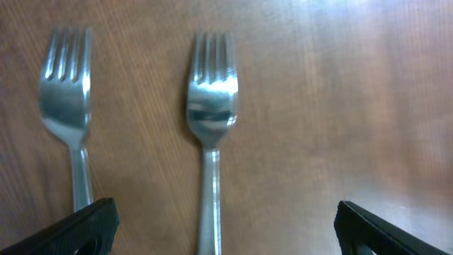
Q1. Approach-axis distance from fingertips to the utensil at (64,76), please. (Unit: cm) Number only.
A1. 5.9

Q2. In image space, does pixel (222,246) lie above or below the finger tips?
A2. below

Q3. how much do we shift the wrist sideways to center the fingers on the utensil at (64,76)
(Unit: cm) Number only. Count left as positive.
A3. +9.3

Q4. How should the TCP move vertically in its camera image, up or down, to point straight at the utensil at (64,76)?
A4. up

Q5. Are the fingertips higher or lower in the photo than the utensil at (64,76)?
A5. lower

